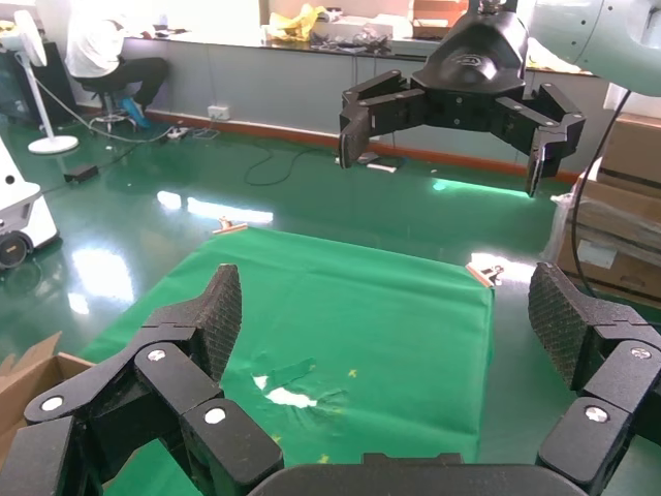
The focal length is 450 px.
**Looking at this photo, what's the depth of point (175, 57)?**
Point (175, 57) sits about 3.69 meters away.

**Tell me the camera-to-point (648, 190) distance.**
Depth: 1.62 meters.

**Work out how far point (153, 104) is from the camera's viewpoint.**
The depth is 4.04 meters.

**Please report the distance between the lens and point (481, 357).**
Point (481, 357) sits about 0.67 meters away.

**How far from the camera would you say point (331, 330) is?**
Point (331, 330) sits about 0.72 meters away.

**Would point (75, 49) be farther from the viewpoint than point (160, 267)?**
yes

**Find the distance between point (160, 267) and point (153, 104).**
Best guess: 2.42 meters.

